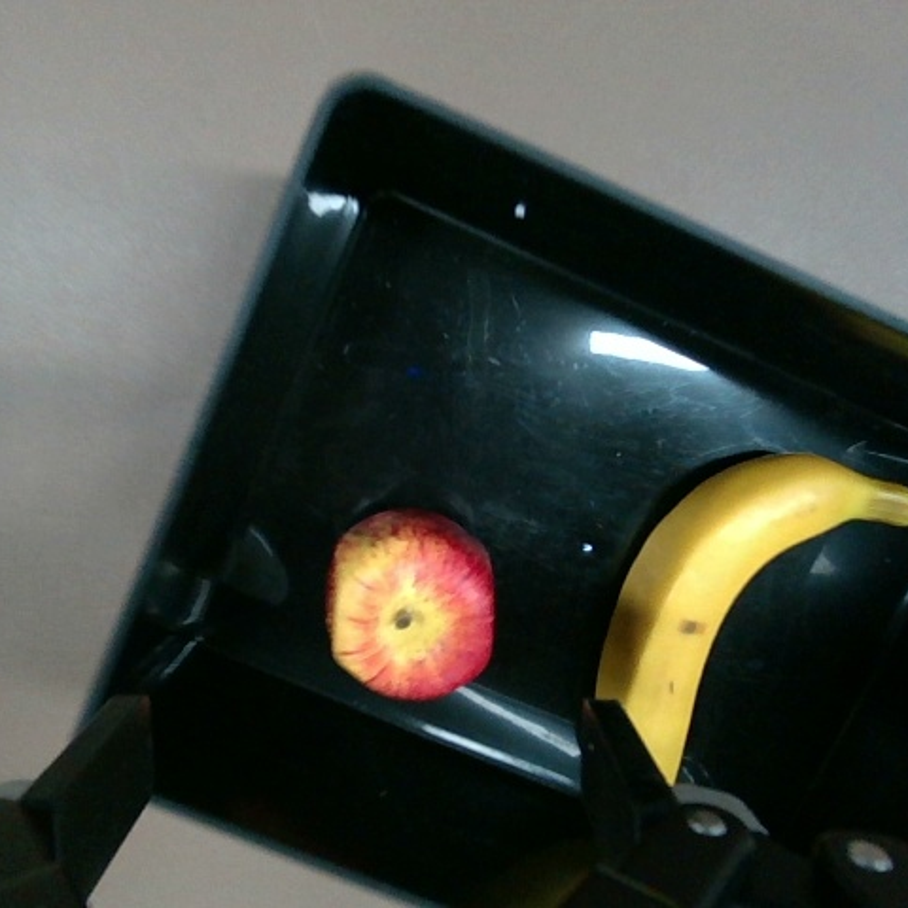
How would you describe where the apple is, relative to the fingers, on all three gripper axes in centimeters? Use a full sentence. To bring the fingertips to the apple, the gripper must move 0.9 centimeters to the right, 0.8 centimeters up and 10.5 centimeters forward.
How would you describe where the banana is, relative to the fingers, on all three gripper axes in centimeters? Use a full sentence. To bring the fingertips to the banana, the gripper must move 15.5 centimeters to the right, 3.4 centimeters up and 13.5 centimeters forward.
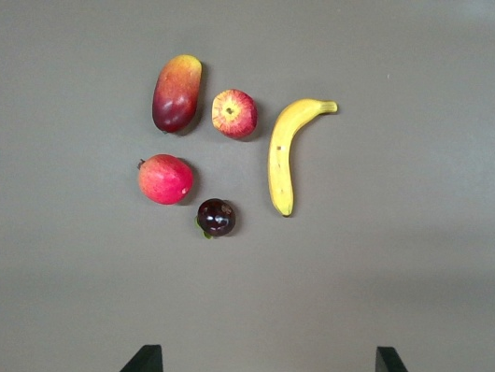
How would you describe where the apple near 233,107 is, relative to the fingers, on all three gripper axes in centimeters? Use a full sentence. To bring the fingertips to the apple near 233,107, the gripper must move 7.4 centimeters to the left, 20.6 centimeters up and 37.9 centimeters forward.
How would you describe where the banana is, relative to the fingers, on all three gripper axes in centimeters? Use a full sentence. To bring the fingertips to the banana, the gripper must move 2.3 centimeters to the right, 20.3 centimeters up and 40.1 centimeters forward.
